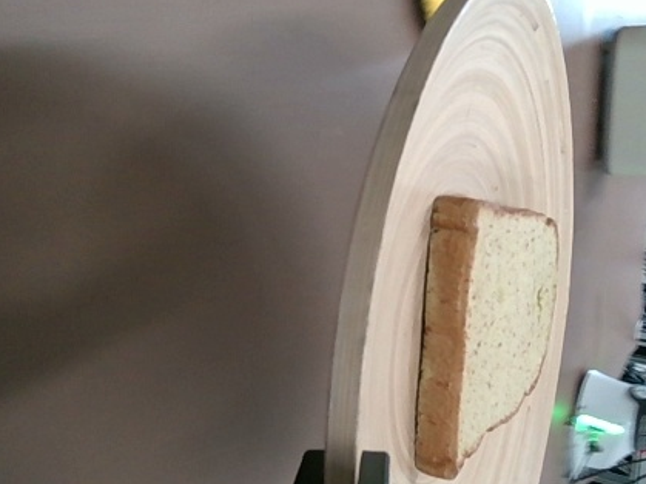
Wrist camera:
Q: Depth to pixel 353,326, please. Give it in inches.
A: Close to 5.6 inches.
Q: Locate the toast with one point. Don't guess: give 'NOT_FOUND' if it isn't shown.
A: 492,326
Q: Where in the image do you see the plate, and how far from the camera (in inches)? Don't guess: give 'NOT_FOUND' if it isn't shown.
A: 500,108, 10.3 inches
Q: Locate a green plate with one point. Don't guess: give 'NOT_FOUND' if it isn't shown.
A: NOT_FOUND
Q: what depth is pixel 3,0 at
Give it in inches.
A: Roughly 9.6 inches from the viewpoint.
